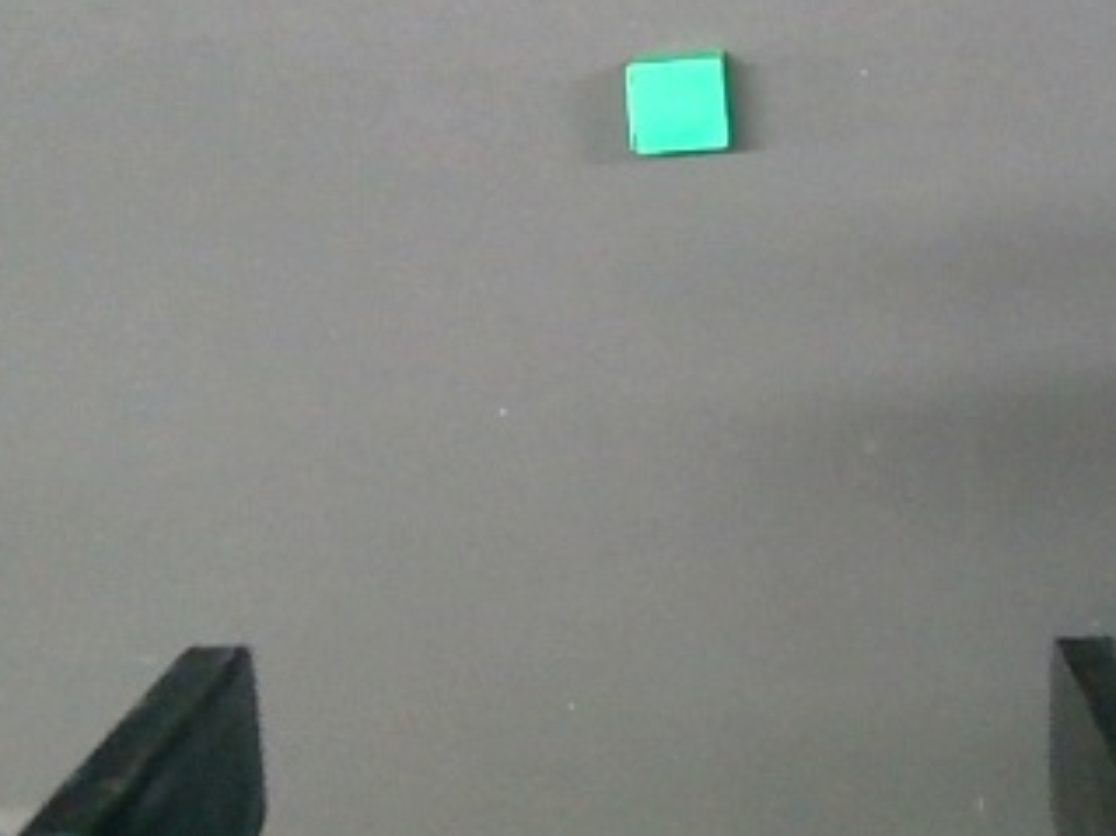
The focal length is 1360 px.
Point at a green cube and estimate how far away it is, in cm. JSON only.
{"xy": [676, 92], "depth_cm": 54.8}
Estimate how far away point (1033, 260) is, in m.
0.57
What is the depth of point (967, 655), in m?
0.61
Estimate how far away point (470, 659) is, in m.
0.61
